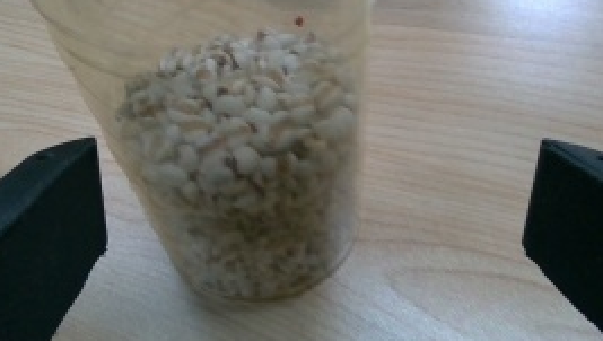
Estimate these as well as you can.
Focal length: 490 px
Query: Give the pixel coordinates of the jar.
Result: (245, 143)
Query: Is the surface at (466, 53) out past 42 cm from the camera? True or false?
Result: false
